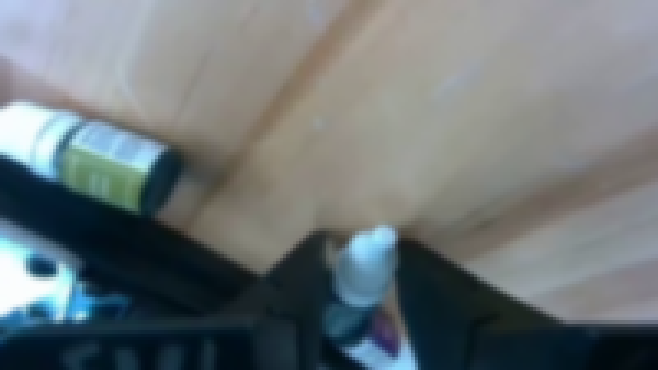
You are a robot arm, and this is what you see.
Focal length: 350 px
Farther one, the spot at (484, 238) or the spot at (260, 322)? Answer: the spot at (484, 238)
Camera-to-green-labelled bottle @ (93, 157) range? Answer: 3 inches
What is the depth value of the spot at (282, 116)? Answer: 3 inches
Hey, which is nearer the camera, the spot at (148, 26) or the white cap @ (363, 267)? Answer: the spot at (148, 26)
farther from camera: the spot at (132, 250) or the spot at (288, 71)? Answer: the spot at (132, 250)
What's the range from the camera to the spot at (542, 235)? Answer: 4 inches
